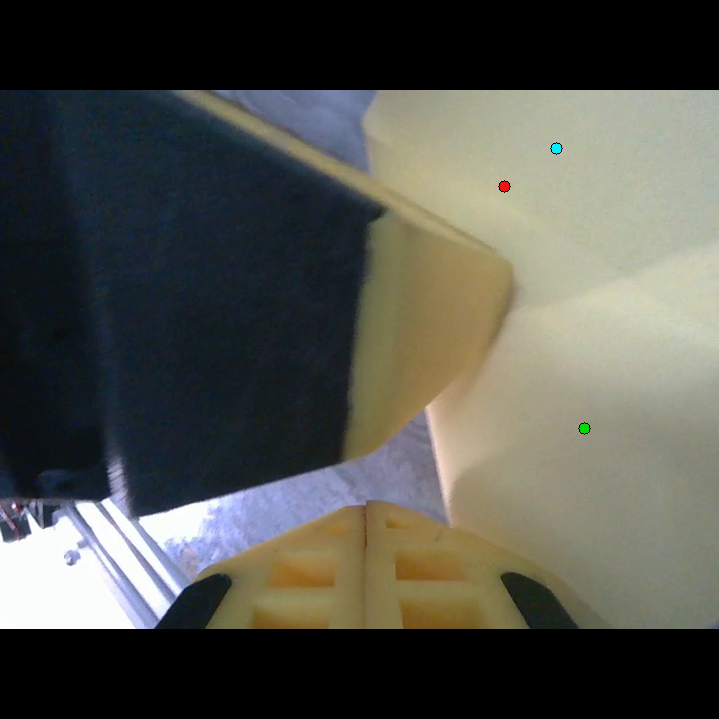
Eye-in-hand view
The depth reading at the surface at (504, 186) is 7.9 centimetres.
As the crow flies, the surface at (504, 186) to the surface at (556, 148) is 1.0 centimetres.
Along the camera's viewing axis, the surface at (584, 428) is 7.8 centimetres out.
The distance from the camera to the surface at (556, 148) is 7.3 centimetres.
